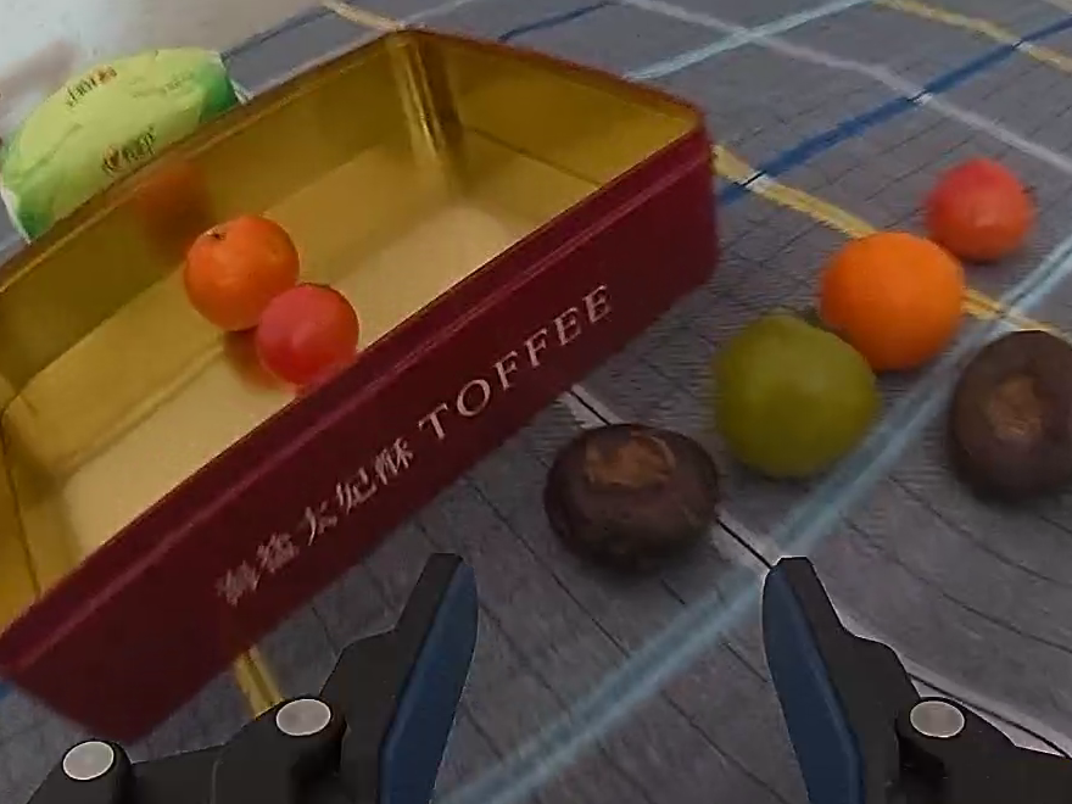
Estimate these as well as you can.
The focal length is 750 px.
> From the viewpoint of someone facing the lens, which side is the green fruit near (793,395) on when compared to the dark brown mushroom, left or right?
left
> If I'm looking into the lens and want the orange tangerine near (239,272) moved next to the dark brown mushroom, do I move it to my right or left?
left
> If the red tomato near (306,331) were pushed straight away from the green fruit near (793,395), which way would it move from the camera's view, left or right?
left
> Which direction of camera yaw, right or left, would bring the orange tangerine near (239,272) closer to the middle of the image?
left
